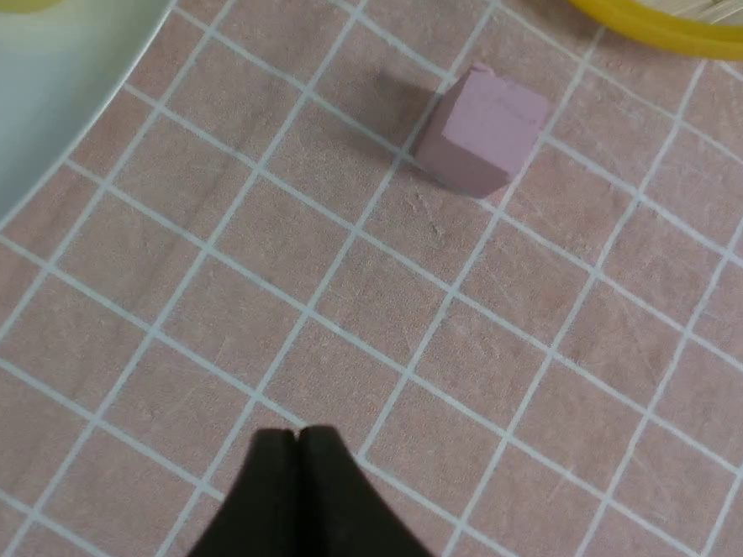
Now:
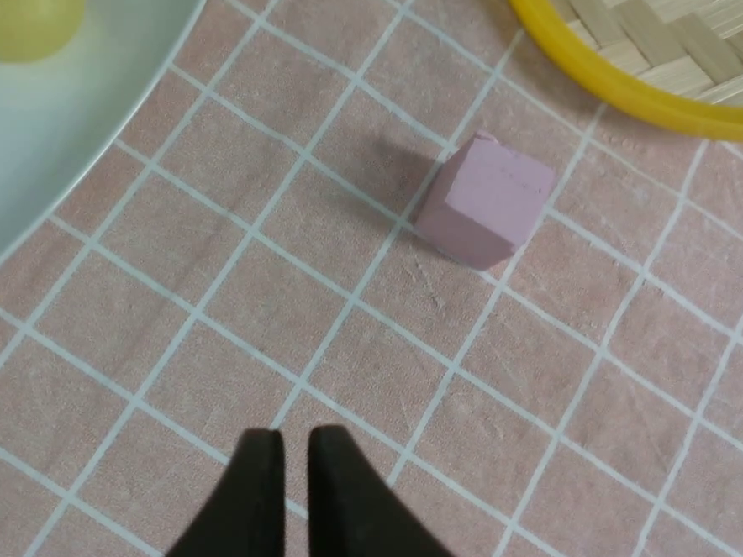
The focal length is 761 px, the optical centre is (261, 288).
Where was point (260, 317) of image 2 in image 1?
[267, 250]
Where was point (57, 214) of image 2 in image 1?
[72, 158]
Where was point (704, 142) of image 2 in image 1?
[702, 63]
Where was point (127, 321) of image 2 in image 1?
[142, 257]
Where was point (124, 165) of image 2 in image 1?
[133, 109]
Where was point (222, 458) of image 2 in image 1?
[235, 382]
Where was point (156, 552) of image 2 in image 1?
[178, 468]
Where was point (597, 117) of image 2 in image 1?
[595, 41]
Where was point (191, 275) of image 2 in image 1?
[201, 213]
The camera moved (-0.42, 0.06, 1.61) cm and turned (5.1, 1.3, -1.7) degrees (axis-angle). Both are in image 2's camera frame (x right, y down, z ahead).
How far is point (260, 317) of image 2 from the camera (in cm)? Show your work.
Match in image 1: (267, 250)
Lens distortion: small
With the camera's turn undone = (267, 250) rotated by (-5.1, -1.3, 1.7) degrees = (250, 318)
Shift in x = 250 − 260 = -10 px
Pixels from centre = 250 − 261 = -11 px
Depth = (focal length × move right − pixels from centre × move ahead) / shift = (761 × (-0.42) − (-11) × 1.61) / (-10) = (-319.62 − (-17.71)) / (-10) = -301.91 / (-10) = 30.2 cm
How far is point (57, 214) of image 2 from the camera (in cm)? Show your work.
Match in image 1: (72, 158)
Lens distortion: small
With the camera's turn undone = (72, 158) rotated by (-5.1, -1.3, 1.7) degrees = (59, 221)
Shift in y = 221 − 214 = 7 px, too small to triangulate
Estimated depth ≈ 29.2 cm
